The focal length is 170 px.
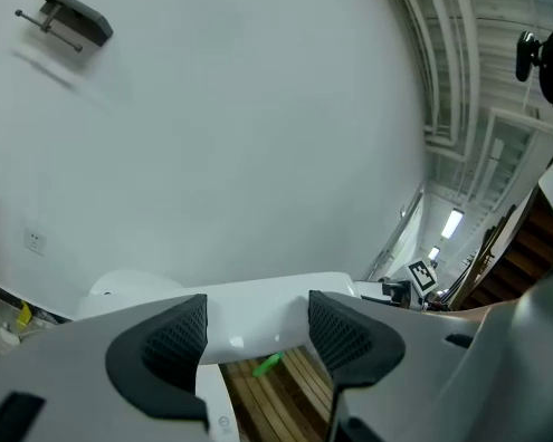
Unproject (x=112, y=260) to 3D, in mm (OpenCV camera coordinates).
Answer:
(-529, 142, 403)

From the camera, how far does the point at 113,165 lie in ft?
1.02

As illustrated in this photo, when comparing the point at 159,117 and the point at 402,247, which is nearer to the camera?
the point at 159,117

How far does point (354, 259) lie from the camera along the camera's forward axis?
1.47 m

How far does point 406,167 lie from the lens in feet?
4.43

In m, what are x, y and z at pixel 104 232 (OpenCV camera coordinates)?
(-0.509, 0.046, 0.360)

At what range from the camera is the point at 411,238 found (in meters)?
2.88

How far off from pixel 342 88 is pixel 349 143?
0.861 ft

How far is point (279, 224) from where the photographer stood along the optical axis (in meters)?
0.74

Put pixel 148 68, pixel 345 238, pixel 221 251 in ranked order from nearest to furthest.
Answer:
1. pixel 148 68
2. pixel 221 251
3. pixel 345 238

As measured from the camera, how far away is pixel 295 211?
76.0 cm

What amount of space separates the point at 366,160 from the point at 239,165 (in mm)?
792

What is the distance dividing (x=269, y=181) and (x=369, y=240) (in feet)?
4.21

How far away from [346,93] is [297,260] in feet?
2.90

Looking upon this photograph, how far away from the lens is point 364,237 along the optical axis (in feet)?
4.52

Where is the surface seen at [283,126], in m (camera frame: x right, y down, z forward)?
(0.028, -0.332, 0.544)

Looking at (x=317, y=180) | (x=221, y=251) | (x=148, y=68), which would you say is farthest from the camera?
(x=317, y=180)

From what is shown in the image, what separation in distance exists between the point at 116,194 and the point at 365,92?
113.4 centimetres

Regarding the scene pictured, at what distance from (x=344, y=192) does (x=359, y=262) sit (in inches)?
38.95

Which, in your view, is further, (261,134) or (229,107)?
(261,134)

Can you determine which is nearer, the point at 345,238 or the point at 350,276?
the point at 345,238

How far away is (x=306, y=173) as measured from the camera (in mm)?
698

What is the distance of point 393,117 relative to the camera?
91.6 centimetres
